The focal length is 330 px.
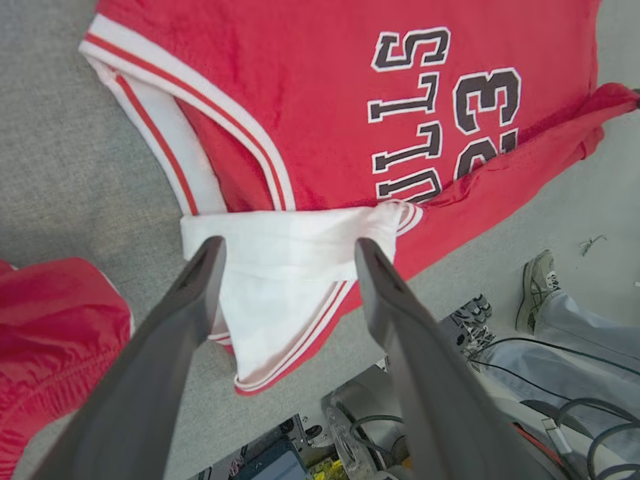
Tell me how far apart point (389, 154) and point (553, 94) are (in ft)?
0.665

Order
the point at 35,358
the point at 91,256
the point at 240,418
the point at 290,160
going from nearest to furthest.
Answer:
the point at 35,358, the point at 91,256, the point at 290,160, the point at 240,418

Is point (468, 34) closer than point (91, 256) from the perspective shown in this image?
No

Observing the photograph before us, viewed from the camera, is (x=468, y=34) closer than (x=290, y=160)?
No

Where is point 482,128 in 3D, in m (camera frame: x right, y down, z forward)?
(0.131, -0.091, 0.277)

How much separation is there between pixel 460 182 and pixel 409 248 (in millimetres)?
69

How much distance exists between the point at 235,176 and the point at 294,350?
12.1cm

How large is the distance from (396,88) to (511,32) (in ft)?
0.433

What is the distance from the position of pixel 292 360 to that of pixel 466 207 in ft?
0.615

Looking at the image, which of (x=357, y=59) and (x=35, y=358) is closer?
(x=35, y=358)

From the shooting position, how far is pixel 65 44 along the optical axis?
0.126 m

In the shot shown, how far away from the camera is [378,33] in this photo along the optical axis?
0.679 ft

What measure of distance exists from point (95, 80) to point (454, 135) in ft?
0.795

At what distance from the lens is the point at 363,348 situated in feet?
0.918

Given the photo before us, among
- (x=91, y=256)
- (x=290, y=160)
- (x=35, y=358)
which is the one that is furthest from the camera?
(x=290, y=160)

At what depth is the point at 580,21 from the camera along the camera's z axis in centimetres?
31.7

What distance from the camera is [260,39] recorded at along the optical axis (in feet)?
0.557

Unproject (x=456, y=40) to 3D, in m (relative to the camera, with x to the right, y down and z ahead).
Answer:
(0.100, -0.145, 0.242)

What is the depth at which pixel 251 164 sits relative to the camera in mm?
179

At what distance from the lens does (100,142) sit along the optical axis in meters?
0.141

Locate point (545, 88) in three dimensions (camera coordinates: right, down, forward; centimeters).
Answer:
(20.6, -13.8, 31.1)

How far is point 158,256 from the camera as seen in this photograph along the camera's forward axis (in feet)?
0.549

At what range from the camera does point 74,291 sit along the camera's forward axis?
0.430 feet
